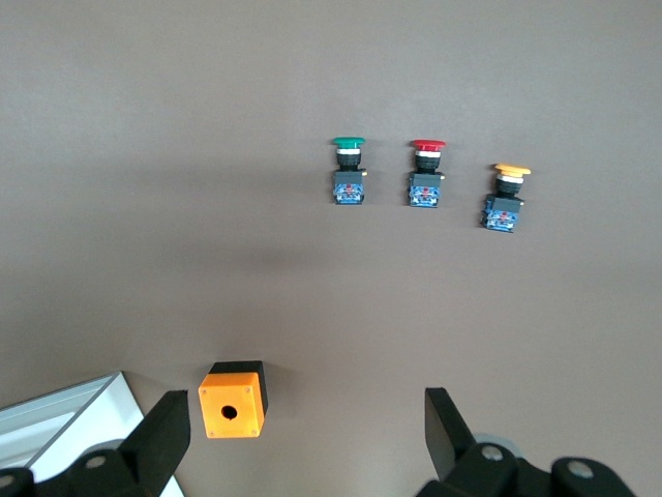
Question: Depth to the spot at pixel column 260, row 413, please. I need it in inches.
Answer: 21.0 in.

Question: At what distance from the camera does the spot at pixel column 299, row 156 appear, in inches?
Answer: 19.5 in.

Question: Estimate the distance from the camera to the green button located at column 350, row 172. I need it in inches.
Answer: 18.5 in.

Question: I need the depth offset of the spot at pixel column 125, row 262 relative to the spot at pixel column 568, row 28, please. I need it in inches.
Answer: 3.9 in.

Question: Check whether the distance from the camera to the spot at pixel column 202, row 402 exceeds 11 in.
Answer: Yes.

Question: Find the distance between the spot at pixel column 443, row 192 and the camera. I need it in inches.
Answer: 19.5 in.

